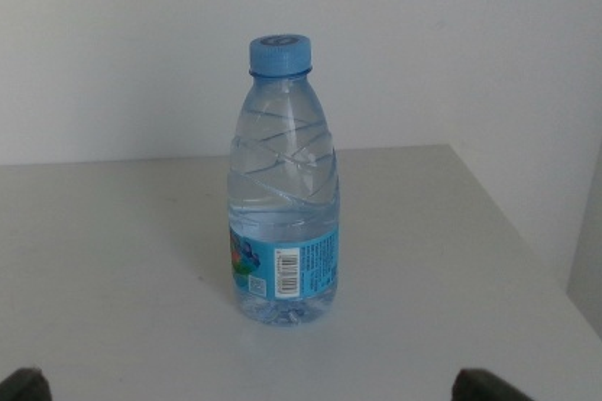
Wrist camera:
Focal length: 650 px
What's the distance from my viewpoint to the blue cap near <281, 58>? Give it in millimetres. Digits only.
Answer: 322
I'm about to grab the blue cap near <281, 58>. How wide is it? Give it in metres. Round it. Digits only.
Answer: 0.03
